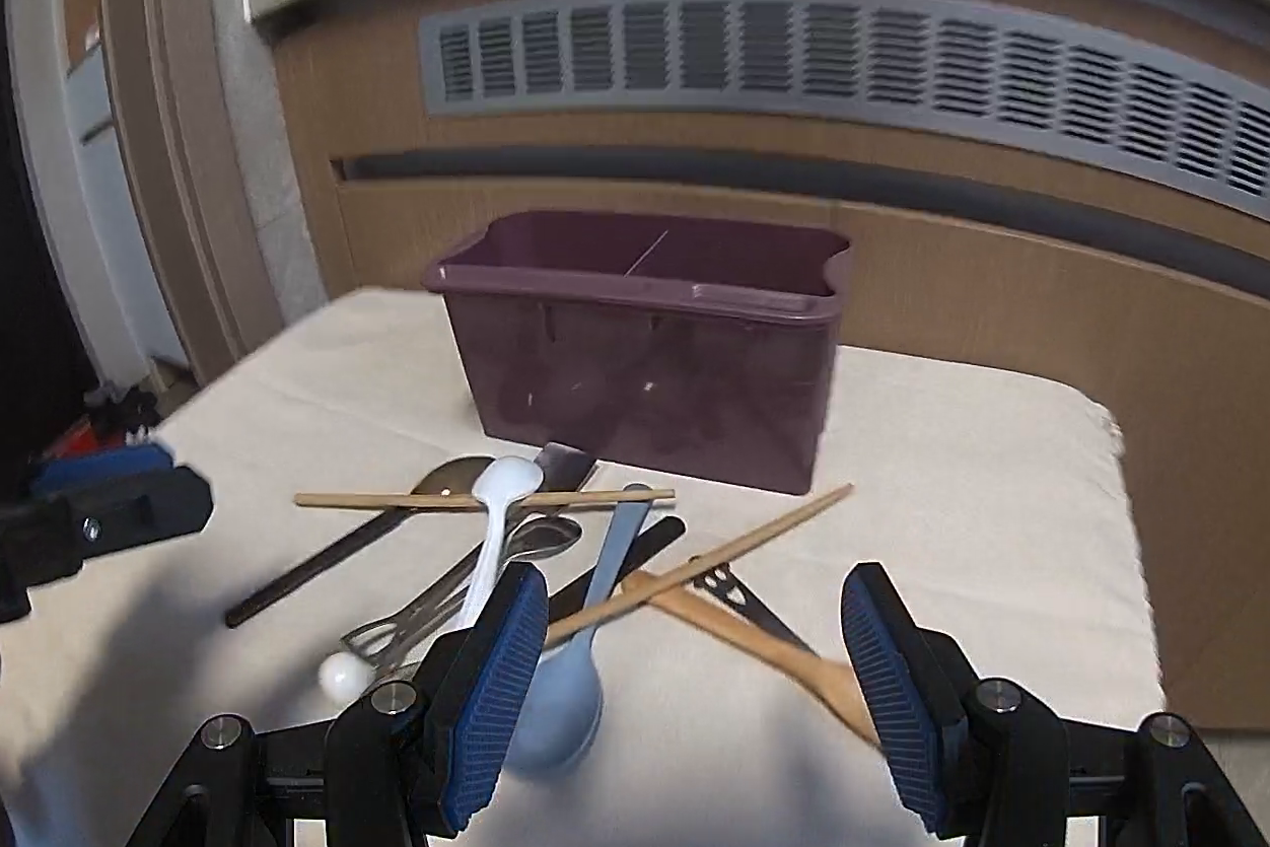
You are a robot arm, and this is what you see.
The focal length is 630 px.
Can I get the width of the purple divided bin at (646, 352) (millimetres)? Best guess: 127 mm.
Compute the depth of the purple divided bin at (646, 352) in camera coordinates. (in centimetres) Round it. The purple divided bin at (646, 352) sits about 26 cm away.
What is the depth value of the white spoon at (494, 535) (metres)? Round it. That's 0.26 m.
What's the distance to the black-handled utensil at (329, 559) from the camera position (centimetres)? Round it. I'd estimate 26 cm.
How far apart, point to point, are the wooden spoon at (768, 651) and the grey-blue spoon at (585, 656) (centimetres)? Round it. Just about 7 cm.
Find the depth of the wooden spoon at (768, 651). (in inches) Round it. 9 in, roughly.
